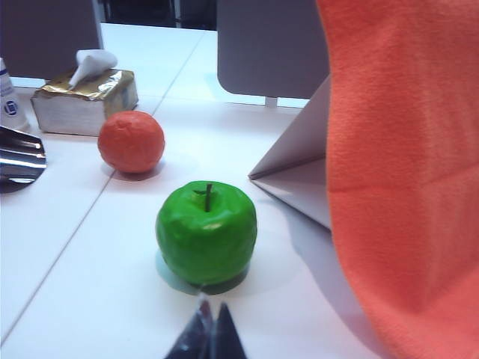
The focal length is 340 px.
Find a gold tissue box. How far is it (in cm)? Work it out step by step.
Pixel: (77, 111)
Edge pixels: (32, 103), (137, 101)
Apparent size = √((137 − 32)² + (103 − 101)²) = 105 px
True size ≈ 15.4 cm
Distance = focal length × true size / apparent size = 340 × 15.4 / 105 = 49.9 cm
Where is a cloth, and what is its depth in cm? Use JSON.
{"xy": [403, 151], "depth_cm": 22.8}
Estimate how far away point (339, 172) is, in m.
0.240
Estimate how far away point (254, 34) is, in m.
0.559
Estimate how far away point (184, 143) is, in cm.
48.3
